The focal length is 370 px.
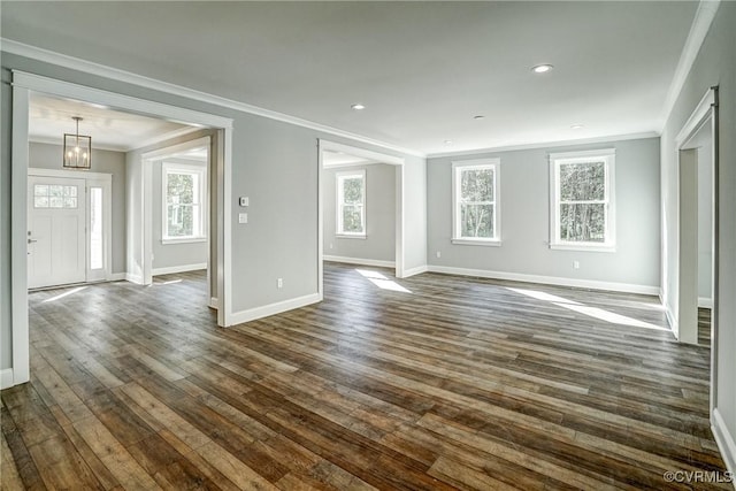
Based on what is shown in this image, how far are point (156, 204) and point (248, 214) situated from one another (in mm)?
4641

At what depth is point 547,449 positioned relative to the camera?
206 cm

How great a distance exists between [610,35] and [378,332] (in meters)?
3.35

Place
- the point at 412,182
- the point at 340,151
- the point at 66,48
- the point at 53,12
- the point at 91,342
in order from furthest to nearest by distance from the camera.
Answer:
the point at 412,182, the point at 340,151, the point at 91,342, the point at 66,48, the point at 53,12

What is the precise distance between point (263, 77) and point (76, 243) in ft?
19.0

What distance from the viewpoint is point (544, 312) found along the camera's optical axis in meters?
4.93

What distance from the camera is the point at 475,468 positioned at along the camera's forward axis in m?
1.90

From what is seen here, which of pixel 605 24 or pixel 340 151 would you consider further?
pixel 340 151

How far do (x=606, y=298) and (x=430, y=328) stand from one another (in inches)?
131

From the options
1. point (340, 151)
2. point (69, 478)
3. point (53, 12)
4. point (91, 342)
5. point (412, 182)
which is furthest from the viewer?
point (412, 182)

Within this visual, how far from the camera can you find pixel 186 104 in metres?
3.89

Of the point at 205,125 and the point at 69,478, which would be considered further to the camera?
the point at 205,125

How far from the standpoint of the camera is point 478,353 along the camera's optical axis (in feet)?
11.4

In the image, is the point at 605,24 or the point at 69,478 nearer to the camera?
the point at 69,478

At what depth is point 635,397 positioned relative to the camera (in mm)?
2637

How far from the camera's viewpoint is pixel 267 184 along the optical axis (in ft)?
15.6

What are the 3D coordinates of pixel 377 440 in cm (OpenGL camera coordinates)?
(6, -115, -214)

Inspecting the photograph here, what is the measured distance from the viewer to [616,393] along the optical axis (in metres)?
2.68

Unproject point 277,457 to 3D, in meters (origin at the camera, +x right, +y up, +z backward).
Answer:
(-0.49, -1.16, -2.00)

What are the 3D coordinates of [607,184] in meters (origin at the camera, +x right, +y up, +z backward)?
(4.11, 1.04, -6.26)

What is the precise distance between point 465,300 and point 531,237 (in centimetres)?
240

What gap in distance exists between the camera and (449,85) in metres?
3.68

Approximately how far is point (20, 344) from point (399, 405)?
117 inches
